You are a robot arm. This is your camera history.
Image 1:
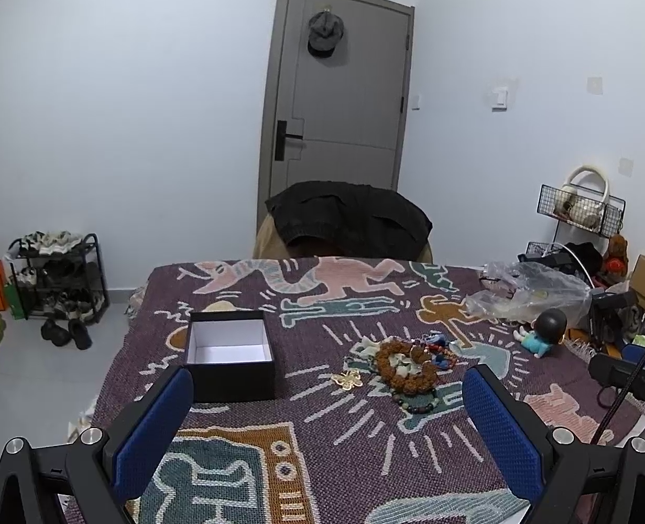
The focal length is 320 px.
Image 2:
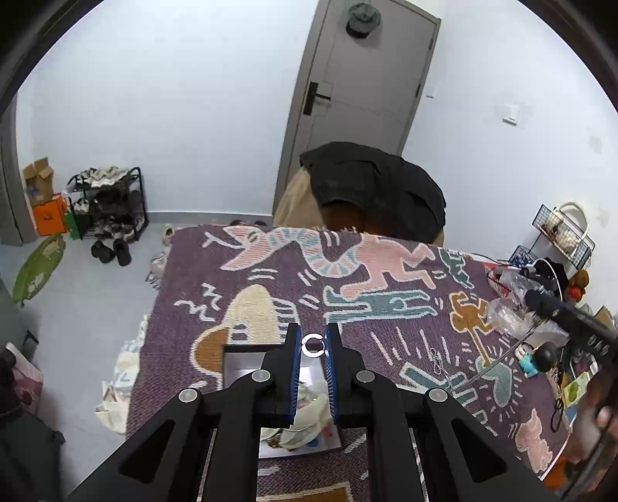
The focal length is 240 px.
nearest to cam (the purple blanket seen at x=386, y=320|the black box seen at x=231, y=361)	The black box
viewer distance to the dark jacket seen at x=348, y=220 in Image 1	918 mm
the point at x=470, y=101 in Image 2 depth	864 mm
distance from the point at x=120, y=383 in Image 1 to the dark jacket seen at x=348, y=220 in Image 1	730 mm
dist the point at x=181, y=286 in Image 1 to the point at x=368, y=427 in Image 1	439 mm
